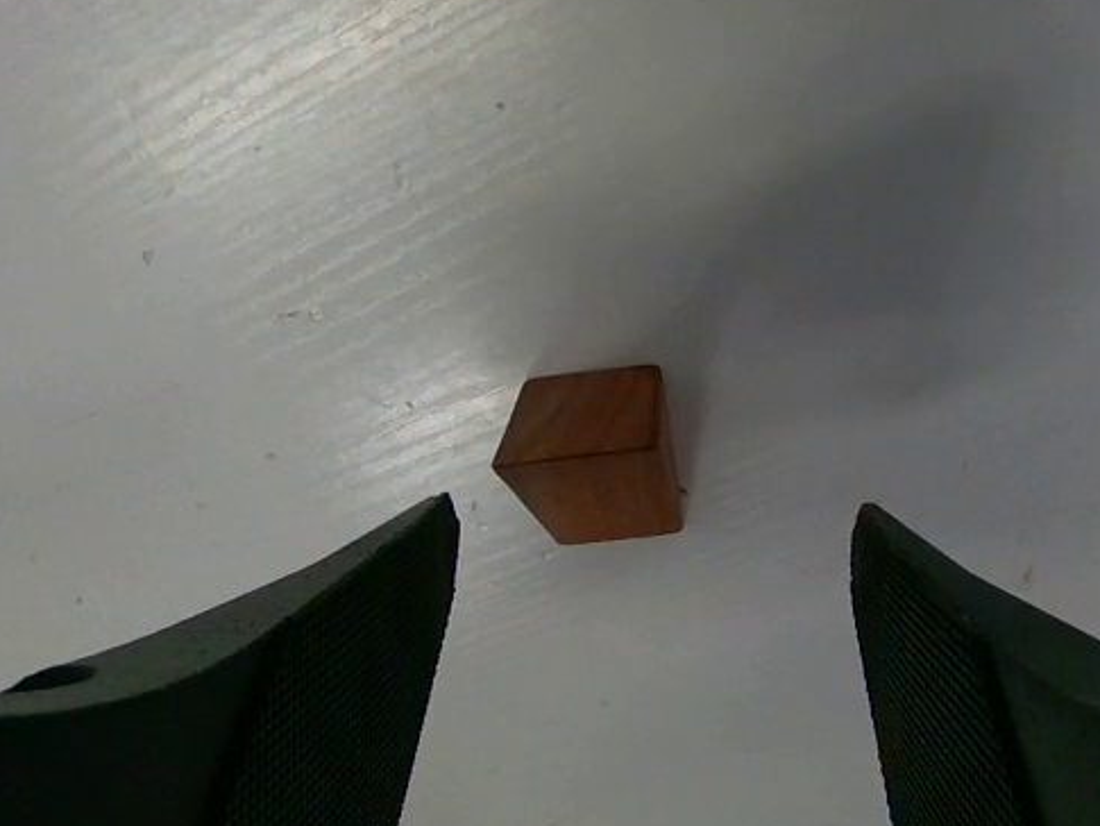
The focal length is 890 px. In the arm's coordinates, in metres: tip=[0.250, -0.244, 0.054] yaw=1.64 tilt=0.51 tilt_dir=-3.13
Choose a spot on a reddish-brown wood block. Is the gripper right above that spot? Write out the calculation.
Reddish-brown wood block: pixel (584, 457)
Where the gripper would land: (649, 473)
Error right in the image ≈ -0.012 m
Error up in the image ≈ 0.006 m
Image right, in the arm's axes = (cos(yaw), sin(yaw)) = (cos(1.64), sin(1.64)) = (-0.069, 0.998)
Image up, in the arm's axes = (-sin(yaw), cos(yaw)) = (-0.998, -0.069)
Move = error right · image right + error up · image up = -0.012 · (-0.069, 0.998) + 0.006 · (-0.998, -0.069) = (-0.005, -0.012) m
New position = tip + move = (0.250, -0.244) + (-0.005, -0.012) = (0.245, -0.256) m
Distance to move = √((-0.005)² + (-0.012)²) = 0.013 m
Lined up (within 0.02 m)? 0.013 < 0.02, so yes
